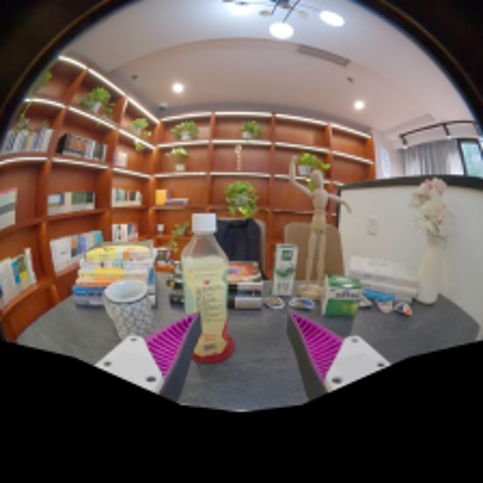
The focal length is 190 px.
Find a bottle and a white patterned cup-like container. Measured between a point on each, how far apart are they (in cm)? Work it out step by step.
Bottle: pixel (203, 261), depth ≈ 21.0 cm
White patterned cup-like container: pixel (126, 302), depth ≈ 22.9 cm
Offset in the image plane ≈ 14.6 cm
Depth offset = 22.9 − 21.0 = 1.9 cm
Distance = √(offset in the image plane² + depth offset²) = √(14.6² + 1.9²) = 14.7 cm
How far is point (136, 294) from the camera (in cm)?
28.7
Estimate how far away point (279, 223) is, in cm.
246.7
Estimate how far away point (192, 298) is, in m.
0.214
